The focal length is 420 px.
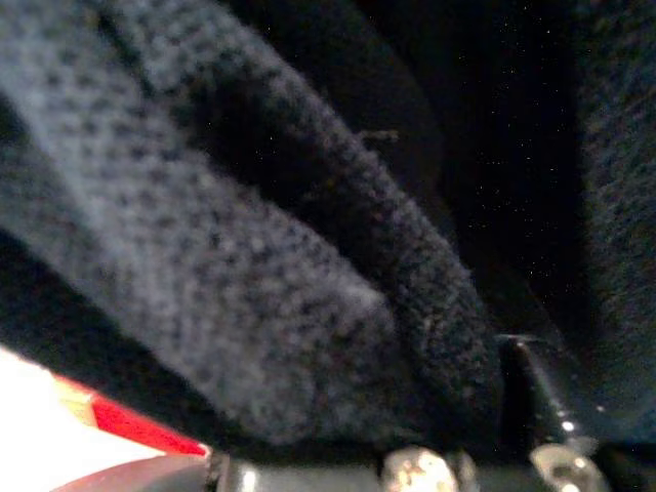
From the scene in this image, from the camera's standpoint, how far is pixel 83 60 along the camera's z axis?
6.7 centimetres

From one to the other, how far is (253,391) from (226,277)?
0.021 m

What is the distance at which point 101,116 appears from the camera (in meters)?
0.068

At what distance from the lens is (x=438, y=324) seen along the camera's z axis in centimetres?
6.1

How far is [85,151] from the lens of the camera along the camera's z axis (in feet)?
0.225

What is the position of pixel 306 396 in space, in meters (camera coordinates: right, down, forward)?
(-0.004, 0.028, 0.074)

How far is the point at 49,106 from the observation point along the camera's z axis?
2.66 inches

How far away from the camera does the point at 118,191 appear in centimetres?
7.0

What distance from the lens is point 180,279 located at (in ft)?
0.236

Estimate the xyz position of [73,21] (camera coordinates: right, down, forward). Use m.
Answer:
(-0.042, -0.036, 0.067)

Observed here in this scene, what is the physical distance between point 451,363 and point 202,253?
1.76 inches

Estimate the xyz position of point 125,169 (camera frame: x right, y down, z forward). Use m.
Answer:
(-0.034, -0.012, 0.069)

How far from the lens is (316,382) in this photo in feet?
0.241

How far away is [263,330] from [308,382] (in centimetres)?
1.2

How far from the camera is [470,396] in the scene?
65mm
